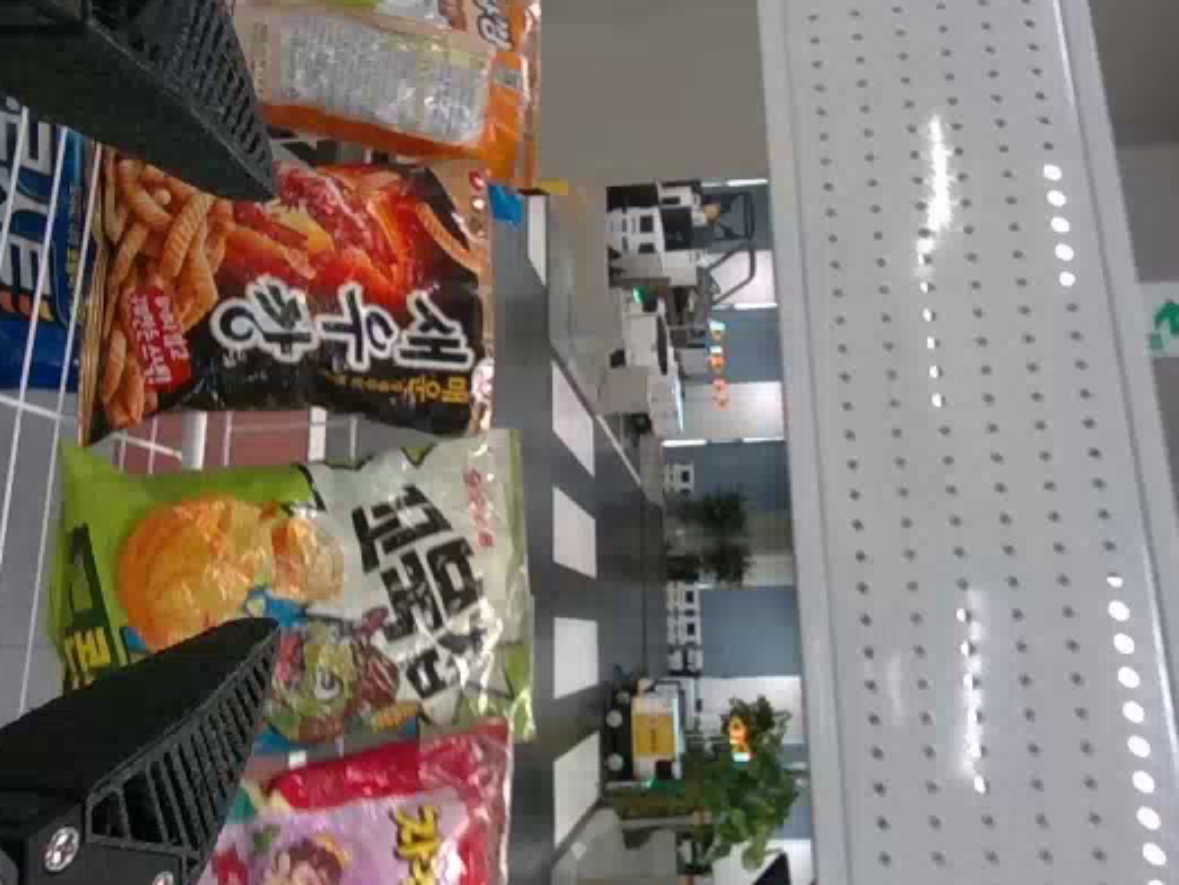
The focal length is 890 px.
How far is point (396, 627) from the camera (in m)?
0.43
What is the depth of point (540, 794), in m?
5.14
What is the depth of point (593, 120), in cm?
226.6
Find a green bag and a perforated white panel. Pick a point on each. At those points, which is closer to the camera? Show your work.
Green bag: at (299, 571), depth ≈ 41.4 cm
Perforated white panel: at (973, 412), depth ≈ 46.2 cm
Compare the depths: 41.4 < 46.2
Answer: green bag
